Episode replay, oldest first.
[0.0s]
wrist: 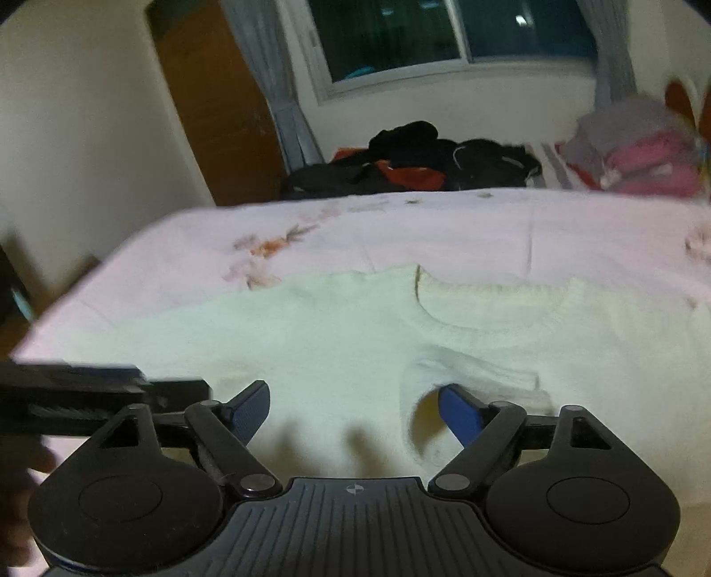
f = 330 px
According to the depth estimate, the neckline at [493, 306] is 24 centimetres from the camera.
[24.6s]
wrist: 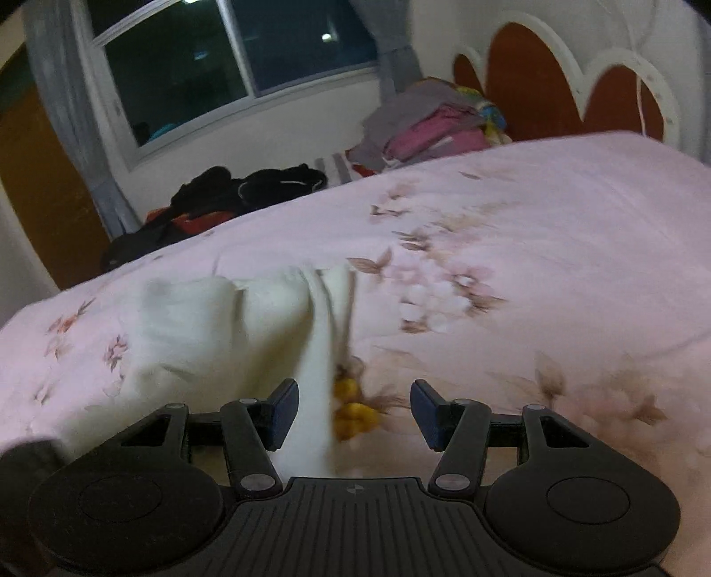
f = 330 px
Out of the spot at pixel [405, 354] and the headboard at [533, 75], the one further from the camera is the headboard at [533, 75].
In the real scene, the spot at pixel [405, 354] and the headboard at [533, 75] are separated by 126 centimetres, point to point.
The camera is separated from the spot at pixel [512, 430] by 8 centimetres.
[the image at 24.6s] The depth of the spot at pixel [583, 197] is 33 centimetres.
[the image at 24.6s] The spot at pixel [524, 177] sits 40 centimetres from the camera.
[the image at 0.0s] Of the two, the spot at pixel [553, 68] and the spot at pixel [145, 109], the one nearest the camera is the spot at pixel [553, 68].
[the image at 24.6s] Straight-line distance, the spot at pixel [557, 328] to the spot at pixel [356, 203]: 32 centimetres.
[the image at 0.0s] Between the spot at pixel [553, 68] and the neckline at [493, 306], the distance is 177 centimetres.
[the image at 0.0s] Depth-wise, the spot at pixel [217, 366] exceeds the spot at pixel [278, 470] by 9 centimetres.
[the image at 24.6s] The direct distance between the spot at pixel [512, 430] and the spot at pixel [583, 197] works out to 39 centimetres.
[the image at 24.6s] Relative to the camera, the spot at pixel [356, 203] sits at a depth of 44 centimetres.
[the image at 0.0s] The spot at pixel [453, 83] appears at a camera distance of 141 centimetres.
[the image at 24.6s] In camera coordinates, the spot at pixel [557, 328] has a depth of 21 centimetres.
